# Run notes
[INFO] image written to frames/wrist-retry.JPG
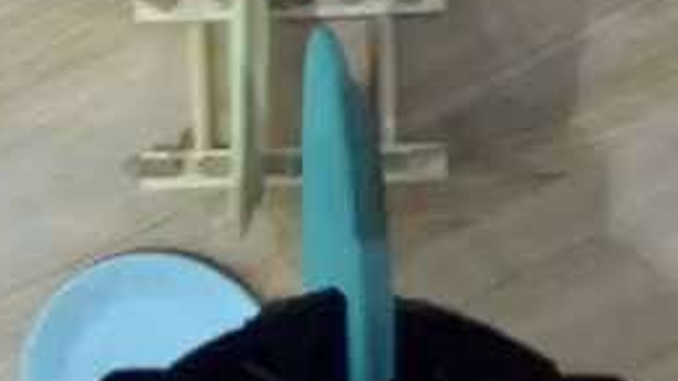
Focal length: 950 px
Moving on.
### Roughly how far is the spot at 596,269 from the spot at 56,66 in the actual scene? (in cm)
24.5 cm.

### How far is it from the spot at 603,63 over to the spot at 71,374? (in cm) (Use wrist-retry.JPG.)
26.2 cm.

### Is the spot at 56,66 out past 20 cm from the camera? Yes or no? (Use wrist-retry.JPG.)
Yes.

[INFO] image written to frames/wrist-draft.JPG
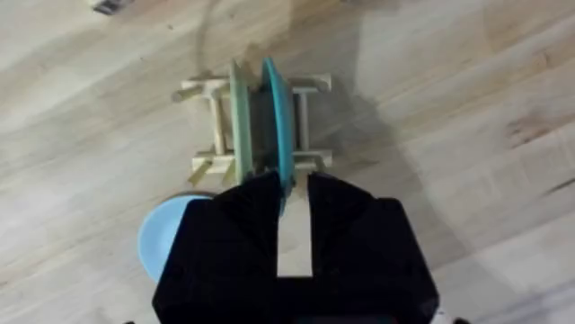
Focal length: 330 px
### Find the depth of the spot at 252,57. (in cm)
28.7 cm.

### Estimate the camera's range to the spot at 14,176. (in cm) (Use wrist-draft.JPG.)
31.4 cm.

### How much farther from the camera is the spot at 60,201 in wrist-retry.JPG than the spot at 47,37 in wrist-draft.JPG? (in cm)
13.2 cm.

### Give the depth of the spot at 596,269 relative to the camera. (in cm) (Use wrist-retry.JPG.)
40.1 cm.

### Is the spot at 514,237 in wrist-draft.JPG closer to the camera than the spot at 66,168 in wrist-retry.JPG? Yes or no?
Yes.

